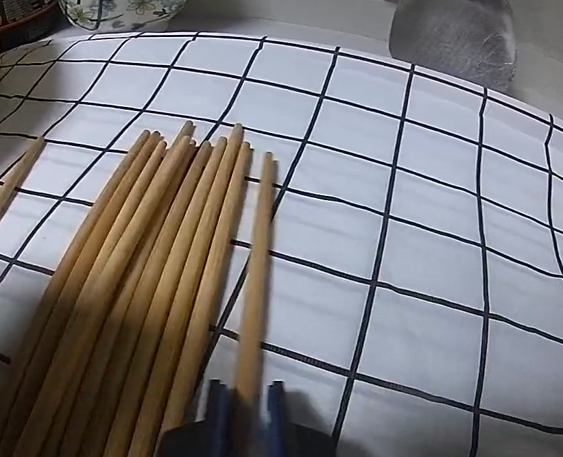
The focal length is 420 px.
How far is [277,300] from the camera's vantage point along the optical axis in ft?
0.489

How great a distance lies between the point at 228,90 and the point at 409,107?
105 mm

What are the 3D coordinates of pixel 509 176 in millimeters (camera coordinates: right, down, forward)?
(128, -34, 213)

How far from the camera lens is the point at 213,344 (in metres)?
0.134

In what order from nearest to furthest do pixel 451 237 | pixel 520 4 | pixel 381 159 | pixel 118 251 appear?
pixel 118 251 → pixel 451 237 → pixel 381 159 → pixel 520 4

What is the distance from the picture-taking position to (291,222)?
0.176m

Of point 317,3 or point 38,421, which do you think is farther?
point 317,3

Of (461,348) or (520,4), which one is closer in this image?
(461,348)

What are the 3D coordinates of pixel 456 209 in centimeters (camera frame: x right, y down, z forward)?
(8.5, -1.2, 19.4)

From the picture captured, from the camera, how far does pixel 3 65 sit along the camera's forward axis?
0.271m

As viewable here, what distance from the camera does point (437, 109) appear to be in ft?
0.764

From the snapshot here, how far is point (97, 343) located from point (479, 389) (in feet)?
0.437

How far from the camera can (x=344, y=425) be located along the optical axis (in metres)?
0.120

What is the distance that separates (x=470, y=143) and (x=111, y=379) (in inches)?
8.48

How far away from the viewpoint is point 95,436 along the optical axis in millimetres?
104

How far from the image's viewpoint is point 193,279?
0.147 metres

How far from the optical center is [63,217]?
6.65 inches

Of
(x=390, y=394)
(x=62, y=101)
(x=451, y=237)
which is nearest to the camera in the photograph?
(x=390, y=394)

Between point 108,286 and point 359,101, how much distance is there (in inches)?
6.71

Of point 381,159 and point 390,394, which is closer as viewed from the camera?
point 390,394

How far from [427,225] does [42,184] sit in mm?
182

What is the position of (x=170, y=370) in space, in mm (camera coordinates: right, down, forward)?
(-35, 44, 123)

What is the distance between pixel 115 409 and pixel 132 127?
0.514 feet
